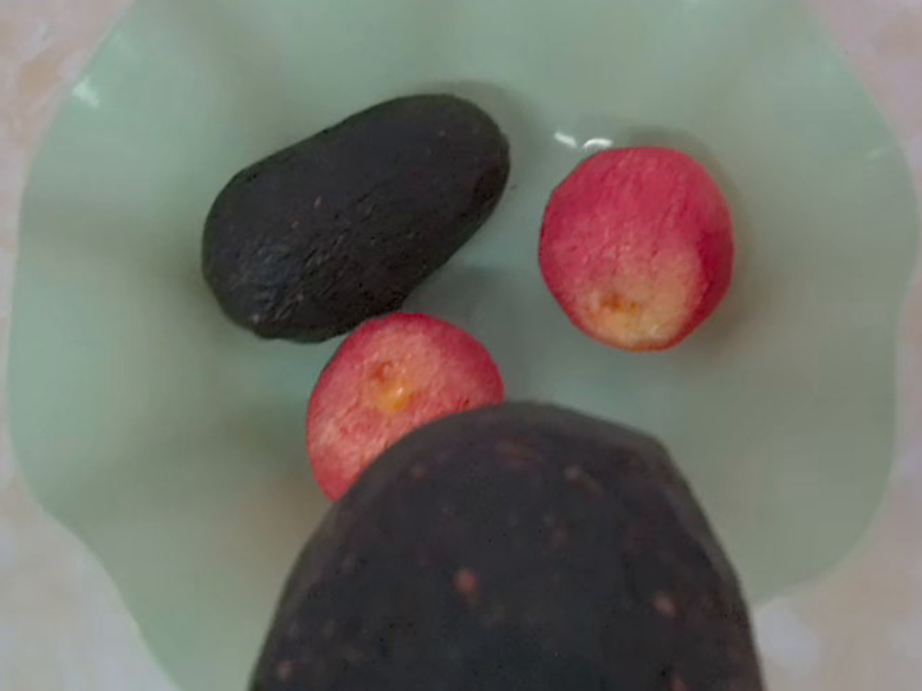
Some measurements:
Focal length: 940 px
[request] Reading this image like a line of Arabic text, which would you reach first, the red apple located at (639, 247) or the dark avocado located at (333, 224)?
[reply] the red apple
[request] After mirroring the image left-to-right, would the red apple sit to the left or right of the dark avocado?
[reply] left
